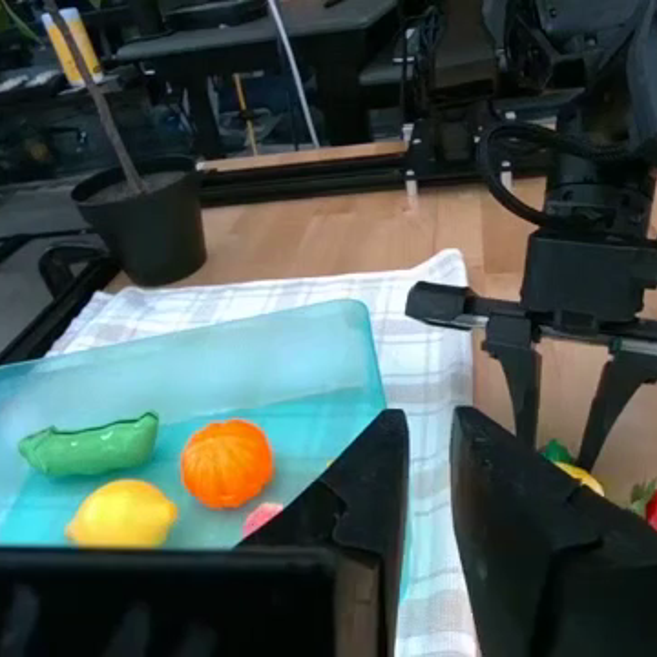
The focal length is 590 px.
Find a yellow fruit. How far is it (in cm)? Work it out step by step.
Location: (125, 517)
Edge pixels: (75, 513), (176, 513)
Span in the image = 176 − 75 = 101 px
True span ≈ 5.2 cm
Distance = focal length × true span ÷ span in the image = 590 × 5.2 ÷ 101 = 30.4 cm
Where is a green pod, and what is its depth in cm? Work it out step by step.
Location: (97, 449)
Edge pixels: (25, 458), (155, 438)
Span in the image = √((155 − 25)² + (458 − 438)²) = 132 px
True span ≈ 8.3 cm
Distance = focal length × true span ÷ span in the image = 590 × 8.3 ÷ 132 = 37.1 cm
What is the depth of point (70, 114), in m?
3.358
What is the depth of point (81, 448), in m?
0.362
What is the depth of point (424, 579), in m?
0.286
